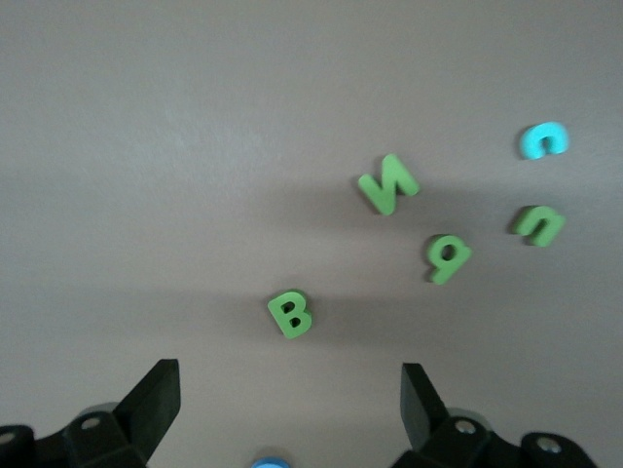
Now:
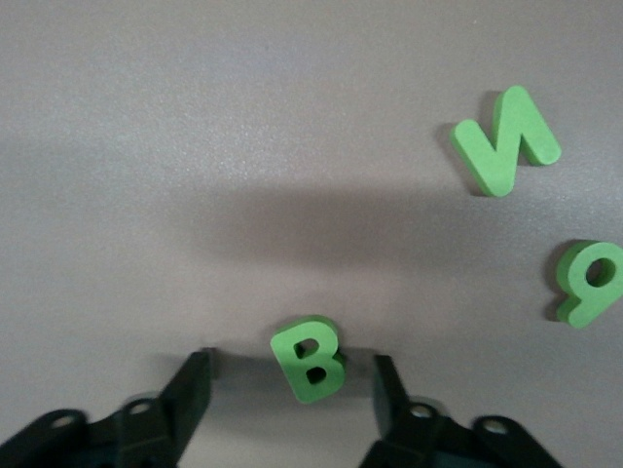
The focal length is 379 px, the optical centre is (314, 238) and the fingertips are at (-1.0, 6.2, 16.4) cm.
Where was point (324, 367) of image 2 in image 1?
[299, 317]
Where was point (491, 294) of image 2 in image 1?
[391, 270]
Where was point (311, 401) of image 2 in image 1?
[293, 337]
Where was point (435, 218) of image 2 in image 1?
[355, 229]
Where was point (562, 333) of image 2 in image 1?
[433, 288]
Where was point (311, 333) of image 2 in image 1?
[290, 299]
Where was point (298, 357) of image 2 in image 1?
[284, 312]
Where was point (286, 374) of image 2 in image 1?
[278, 323]
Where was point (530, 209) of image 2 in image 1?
[406, 220]
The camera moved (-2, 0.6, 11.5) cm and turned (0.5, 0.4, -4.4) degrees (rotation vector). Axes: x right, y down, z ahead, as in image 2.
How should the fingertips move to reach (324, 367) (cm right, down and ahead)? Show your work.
Match in image 1: (299, 317)
Lens distortion: small
Without the rotation = (299, 317) rotated by (-0.5, -0.4, 4.4) degrees = (290, 319)
Parallax in y = 319 - 367 = -48 px
Pixels from centre = 319 - 238 = 81 px
Depth = (focal length * move down - pixels from centre * move ahead) / parallax = (379 * 0.6 - 81 * 11.5) / (-48) = (227.4 - 931.5) / (-48) = -704.1 / (-48) = 14.7 cm
Right of the camera = (x - centre x) * depth / focal length = (324 - 314) * 14.7 / 379 = 0.4 cm
Down from the camera = (y - centre y) * depth / focal length = (367 - 238) * 14.7 / 379 = 5.0 cm
Offset = (right, down, depth) - fingertips = (0.4, 5.0, 14.7) - (-1.0, 6.2, 16.4) = (1.4, -1.2, -1.7) cm
If I closed now, would that point be between the fingertips? maybe
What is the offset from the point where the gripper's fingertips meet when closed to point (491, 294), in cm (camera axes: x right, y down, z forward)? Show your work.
Match in image 1: (391, 270)
Lens distortion: small
Without the rotation = (391, 270) rotated by (-0.5, -0.4, 4.4) degrees = (386, 279)
Parallax in x = 386 - 491 = -105 px
Pixels from centre = 386 - 314 = 72 px
Depth = (focal length * move right - pixels from centre * move ahead) / parallax = (379 * (-2) - 72 * 11.5) / (-105) = (-758 - 828) / (-105) = -1586 / (-105) = 15.1 cm
Right of the camera = (x - centre x) * depth / focal length = (491 - 314) * 15.1 / 379 = 7.1 cm
Down from the camera = (y - centre y) * depth / focal length = (294 - 238) * 15.1 / 379 = 2.2 cm
Offset = (right, down, depth) - fingertips = (7.1, 2.2, 15.1) - (-1.0, 6.2, 16.4) = (8.1, -4.0, -1.3) cm
If I closed now, would that point be between the fingertips? no
